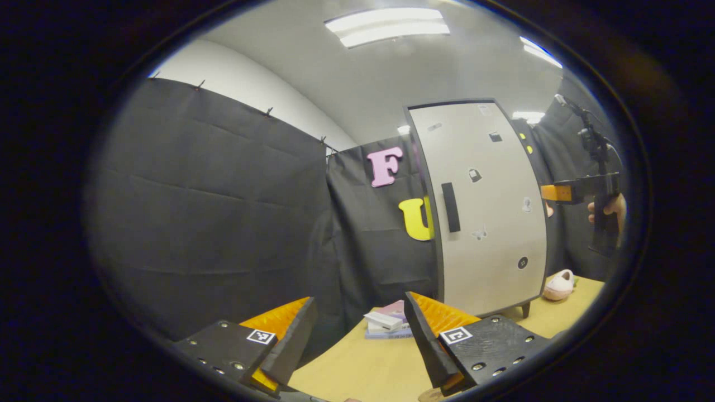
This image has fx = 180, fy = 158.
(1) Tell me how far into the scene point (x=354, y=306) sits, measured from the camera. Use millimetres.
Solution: 1039
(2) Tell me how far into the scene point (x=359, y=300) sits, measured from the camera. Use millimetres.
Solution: 1047
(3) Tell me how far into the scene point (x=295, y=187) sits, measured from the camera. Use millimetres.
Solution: 1100
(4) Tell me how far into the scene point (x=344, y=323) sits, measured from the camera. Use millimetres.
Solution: 974
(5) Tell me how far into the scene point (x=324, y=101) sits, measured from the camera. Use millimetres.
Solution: 2173
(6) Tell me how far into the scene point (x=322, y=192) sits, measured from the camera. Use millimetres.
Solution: 1362
